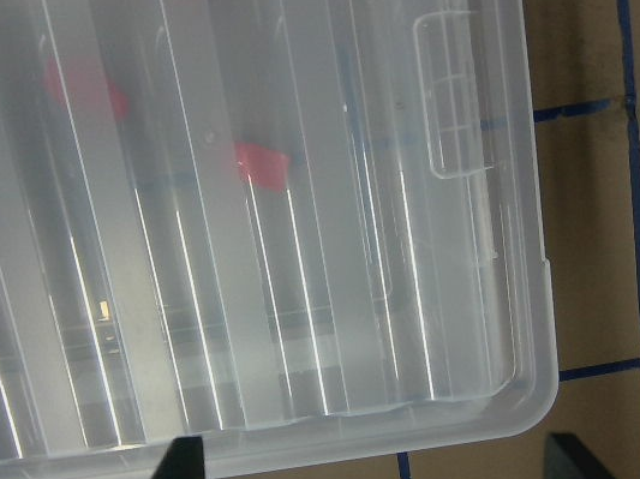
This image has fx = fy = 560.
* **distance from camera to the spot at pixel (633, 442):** 0.521 metres.
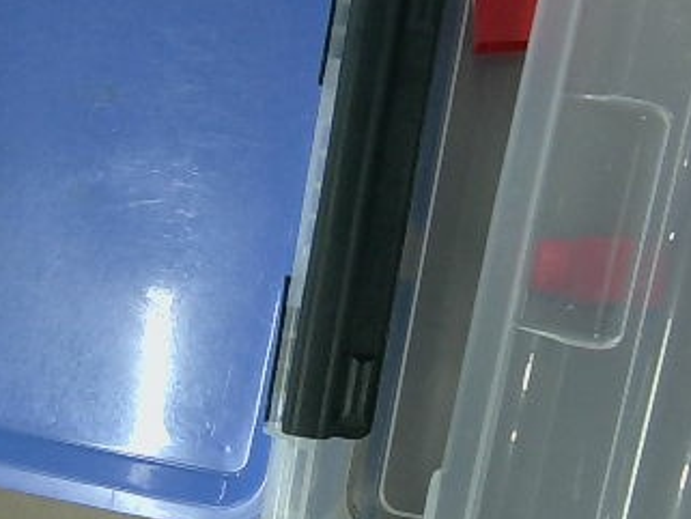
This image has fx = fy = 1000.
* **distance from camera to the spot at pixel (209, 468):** 0.528 metres.
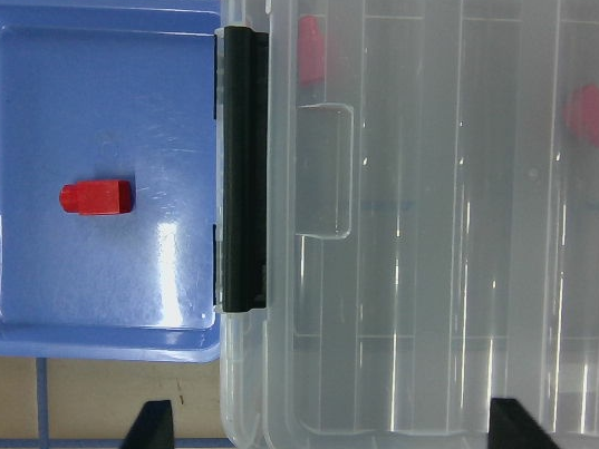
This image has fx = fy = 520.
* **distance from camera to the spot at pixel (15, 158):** 0.493 metres.
